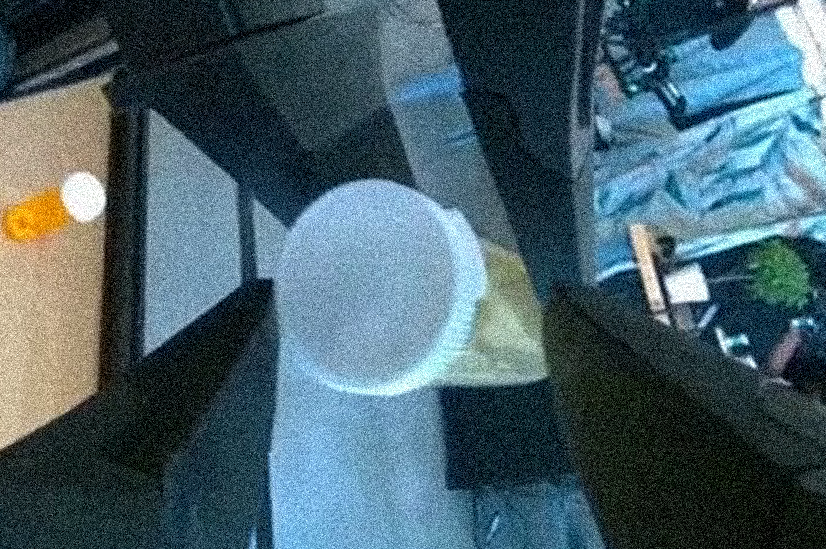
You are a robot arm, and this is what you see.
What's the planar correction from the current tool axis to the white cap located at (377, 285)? Left: 0.4 centimetres and up: 0.9 centimetres
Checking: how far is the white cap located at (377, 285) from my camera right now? 10.0 centimetres
